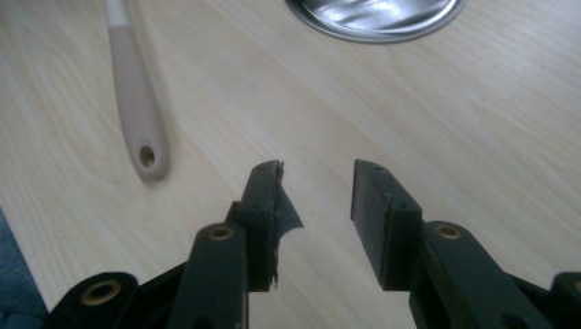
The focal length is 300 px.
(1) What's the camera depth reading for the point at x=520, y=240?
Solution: I'd estimate 15 centimeters.
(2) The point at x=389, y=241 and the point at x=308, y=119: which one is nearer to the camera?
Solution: The point at x=389, y=241 is closer.
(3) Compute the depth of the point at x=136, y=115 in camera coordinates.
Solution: 19 centimeters from the camera.
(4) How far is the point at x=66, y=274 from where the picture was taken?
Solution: The point at x=66, y=274 sits about 16 centimeters away.
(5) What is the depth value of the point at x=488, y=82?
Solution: It's about 19 centimeters away.
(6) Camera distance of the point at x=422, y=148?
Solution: About 18 centimeters from the camera.
